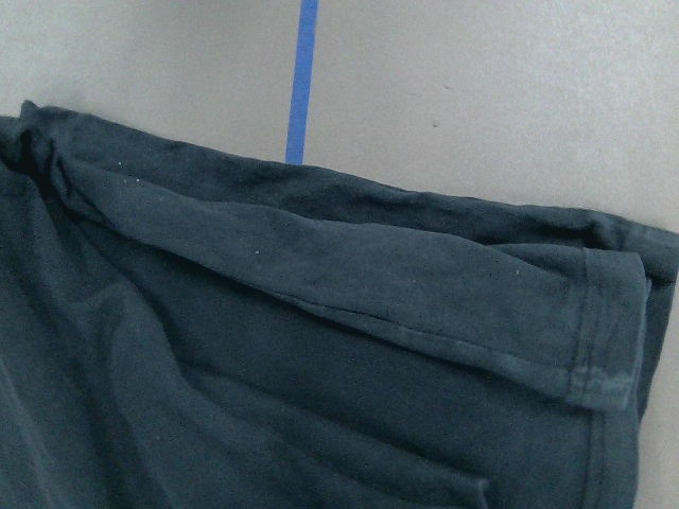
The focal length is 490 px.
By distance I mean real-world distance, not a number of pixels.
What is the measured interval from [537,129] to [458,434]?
152 millimetres

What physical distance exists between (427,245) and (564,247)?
6.1 cm

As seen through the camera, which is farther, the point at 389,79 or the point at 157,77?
the point at 157,77

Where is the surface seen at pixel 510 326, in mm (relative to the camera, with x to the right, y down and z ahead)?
(78, 34, 225)

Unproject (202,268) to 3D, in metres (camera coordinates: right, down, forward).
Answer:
(-0.073, 0.008, 0.257)

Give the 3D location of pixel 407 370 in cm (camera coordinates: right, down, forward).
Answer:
(3.2, 5.6, 23.3)

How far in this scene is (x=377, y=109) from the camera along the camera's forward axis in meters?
0.258

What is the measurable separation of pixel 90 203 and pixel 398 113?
17.1cm

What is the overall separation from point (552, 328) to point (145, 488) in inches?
8.42

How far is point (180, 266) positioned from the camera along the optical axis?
0.852 feet

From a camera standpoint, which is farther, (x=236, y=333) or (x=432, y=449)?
(x=236, y=333)

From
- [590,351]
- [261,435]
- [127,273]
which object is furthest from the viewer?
[127,273]

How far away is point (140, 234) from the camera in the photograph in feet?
0.850

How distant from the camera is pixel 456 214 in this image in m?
0.238

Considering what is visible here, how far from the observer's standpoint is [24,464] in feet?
0.841

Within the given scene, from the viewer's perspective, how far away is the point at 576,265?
0.221 meters

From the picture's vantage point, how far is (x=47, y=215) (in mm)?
275

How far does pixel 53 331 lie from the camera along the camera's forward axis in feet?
0.872

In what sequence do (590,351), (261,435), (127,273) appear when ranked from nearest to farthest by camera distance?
(590,351), (261,435), (127,273)

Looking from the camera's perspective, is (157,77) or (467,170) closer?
(467,170)

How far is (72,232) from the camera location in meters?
0.272

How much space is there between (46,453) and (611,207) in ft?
1.015

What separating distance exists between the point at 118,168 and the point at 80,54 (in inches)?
3.15
